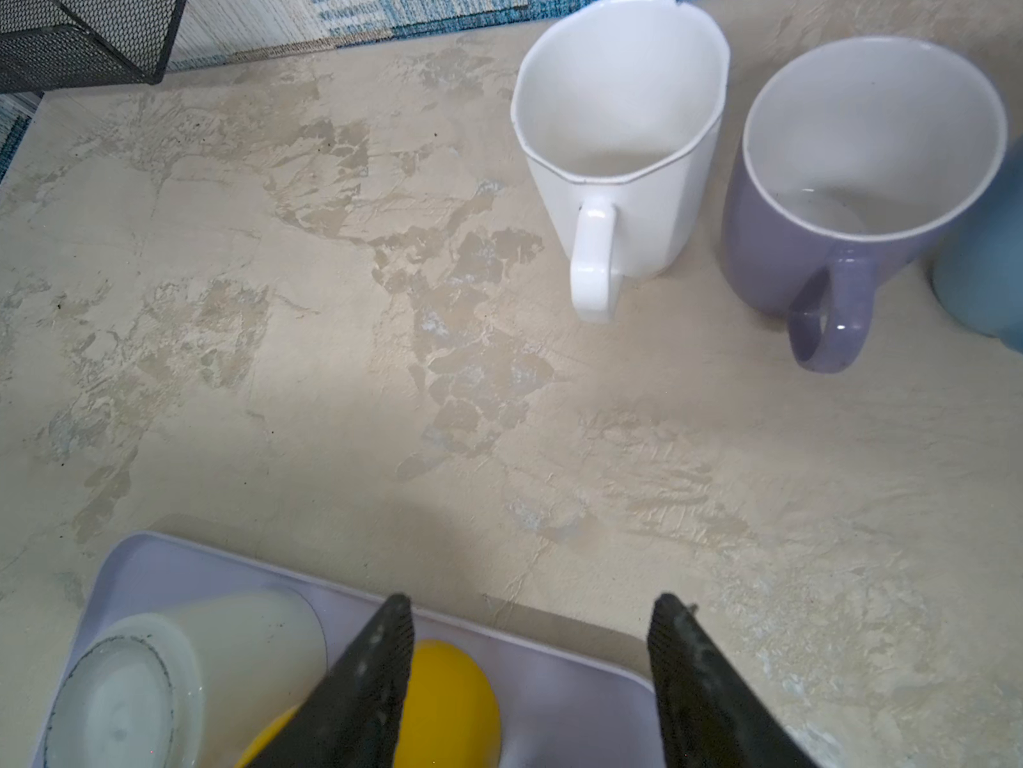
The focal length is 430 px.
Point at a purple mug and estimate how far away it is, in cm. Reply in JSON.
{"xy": [855, 199], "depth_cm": 24.1}
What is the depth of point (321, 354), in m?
0.309
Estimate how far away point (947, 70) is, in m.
0.168
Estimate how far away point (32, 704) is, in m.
0.294
